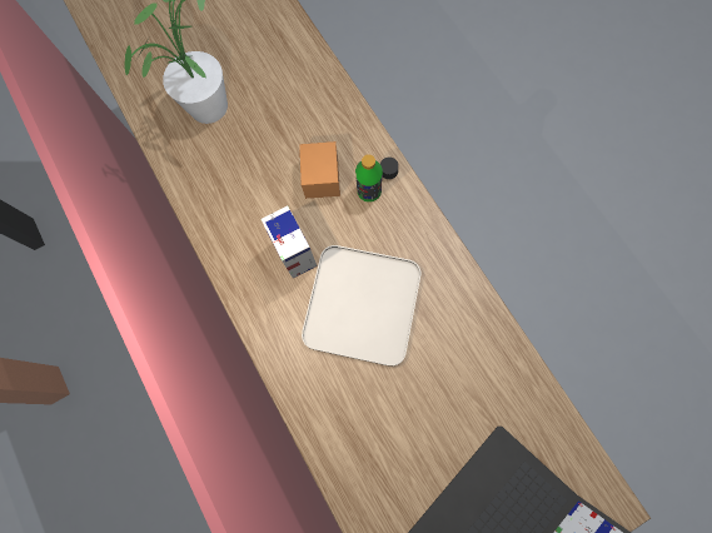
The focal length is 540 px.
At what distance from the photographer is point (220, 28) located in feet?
4.849

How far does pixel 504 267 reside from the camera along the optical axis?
2229 mm

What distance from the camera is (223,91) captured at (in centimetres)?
132.6

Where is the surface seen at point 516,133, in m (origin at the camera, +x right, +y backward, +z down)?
(0.711, -2.389, -0.592)

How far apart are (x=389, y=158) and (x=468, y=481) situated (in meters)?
0.756

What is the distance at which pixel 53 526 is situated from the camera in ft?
6.642

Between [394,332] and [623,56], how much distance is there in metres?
2.021

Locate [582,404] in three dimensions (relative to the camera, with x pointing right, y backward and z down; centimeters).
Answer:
(86.9, -207.4, 53.0)

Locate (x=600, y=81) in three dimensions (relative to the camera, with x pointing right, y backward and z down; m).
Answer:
(1.109, -2.443, -0.839)

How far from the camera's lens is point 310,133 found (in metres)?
1.382

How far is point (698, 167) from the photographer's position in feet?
7.600

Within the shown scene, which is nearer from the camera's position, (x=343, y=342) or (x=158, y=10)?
(x=343, y=342)

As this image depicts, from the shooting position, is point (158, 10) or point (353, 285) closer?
point (353, 285)

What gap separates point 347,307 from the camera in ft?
4.115

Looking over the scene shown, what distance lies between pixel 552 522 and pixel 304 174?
3.015 ft

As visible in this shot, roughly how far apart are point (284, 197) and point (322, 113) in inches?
9.84

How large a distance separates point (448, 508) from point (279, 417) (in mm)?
869

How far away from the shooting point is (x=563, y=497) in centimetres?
112.3

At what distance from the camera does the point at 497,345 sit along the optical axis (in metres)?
1.222

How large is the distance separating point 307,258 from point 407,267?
0.799 ft
